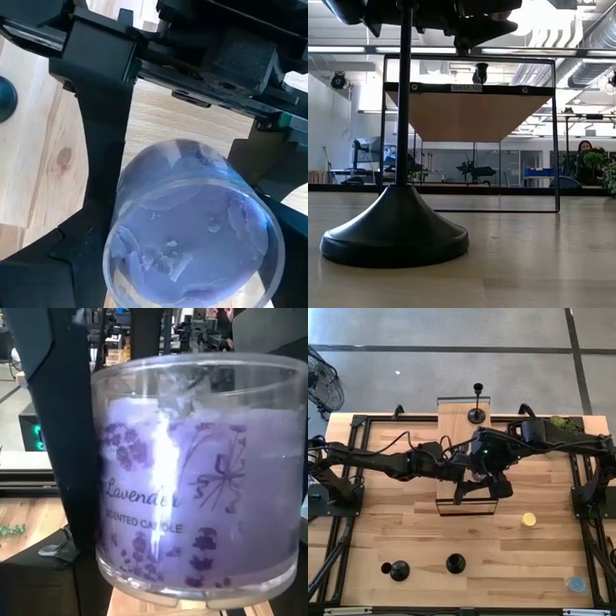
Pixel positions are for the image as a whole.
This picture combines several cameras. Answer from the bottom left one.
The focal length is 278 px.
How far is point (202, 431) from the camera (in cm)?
4.7
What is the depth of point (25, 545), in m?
0.421
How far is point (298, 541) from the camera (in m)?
0.062
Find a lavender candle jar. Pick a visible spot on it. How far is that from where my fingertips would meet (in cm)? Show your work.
Where the fingertips would meet: pixel (184, 512), depth ≈ 11.0 cm
Lavender candle jar: pixel (200, 470), depth ≈ 4.8 cm
Ahead = object depth − fingertip depth = 4.8 − 11.0 = -6.2 cm
Right of the fingertips ≈ -0.3 cm
Down from the fingertips ≈ -1.8 cm
Straight-line distance = √(ahead² + right² + down²) = √((-6.2)² + (-0.3)² + (-1.8)²) = 6.5 cm
